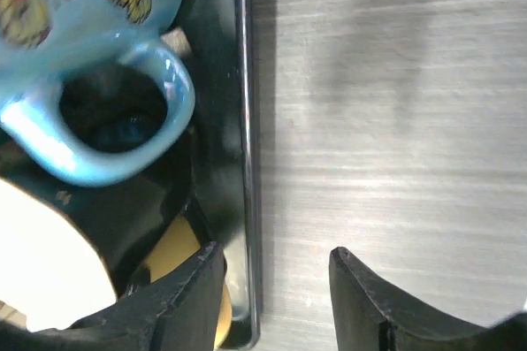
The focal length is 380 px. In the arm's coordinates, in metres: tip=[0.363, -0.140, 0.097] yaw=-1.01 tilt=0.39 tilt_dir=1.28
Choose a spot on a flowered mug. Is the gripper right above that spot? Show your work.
Flowered mug: pixel (7, 40)
Spot straight below the gripper: (316, 154)
Error right in the picture ≈ -0.065 m
Error up in the picture ≈ 0.079 m
Picture right, in the arm's axes = (cos(yaw), sin(yaw)) = (cos(-1.01), sin(-1.01)) = (0.532, -0.847)
Picture up, in the arm's axes = (-sin(yaw), cos(yaw)) = (0.847, 0.532)
Move = error right * picture right + error up * picture up = -0.065 * (0.532, -0.847) + 0.079 * (0.847, 0.532) = (0.032, 0.097) m
New position = tip + move = (0.363, -0.140) + (0.032, 0.097) = (0.395, -0.043) m
Distance to move = sqrt(0.032^2 + 0.097^2) = 0.102 m
Lined up (within 0.02 m)? 0.102 >= 0.02, so no
